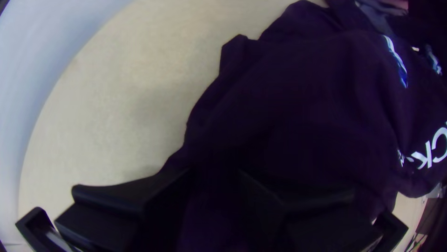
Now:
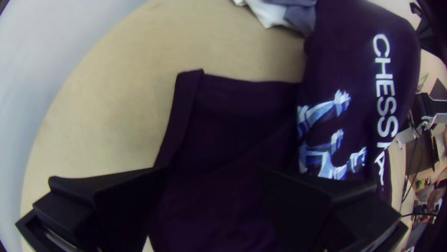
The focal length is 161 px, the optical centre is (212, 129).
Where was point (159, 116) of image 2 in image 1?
[207, 69]
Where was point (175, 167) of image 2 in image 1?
[209, 135]
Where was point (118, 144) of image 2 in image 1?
[148, 91]
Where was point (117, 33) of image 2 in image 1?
out of view
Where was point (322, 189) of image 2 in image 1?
on the gripper
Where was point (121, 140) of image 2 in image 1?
[153, 86]
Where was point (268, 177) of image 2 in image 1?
on the gripper
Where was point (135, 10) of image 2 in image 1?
out of view
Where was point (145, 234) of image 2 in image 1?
on the gripper
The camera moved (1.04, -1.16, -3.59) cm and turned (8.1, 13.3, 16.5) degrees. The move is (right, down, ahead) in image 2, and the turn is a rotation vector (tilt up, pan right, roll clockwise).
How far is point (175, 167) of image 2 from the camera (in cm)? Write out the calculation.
Match in image 1: (209, 135)
Lens distortion: small
Corrected for the turn = (209, 135) rotated by (-8.1, -13.3, -16.5) degrees = (176, 165)
Parallax in y = 165 - 167 = -2 px, too small to triangulate
Depth by eye ~ 14.6 cm
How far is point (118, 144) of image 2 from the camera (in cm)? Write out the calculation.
Match in image 1: (148, 91)
Lens distortion: too large to triangulate
Depth by eye ~ 15.4 cm
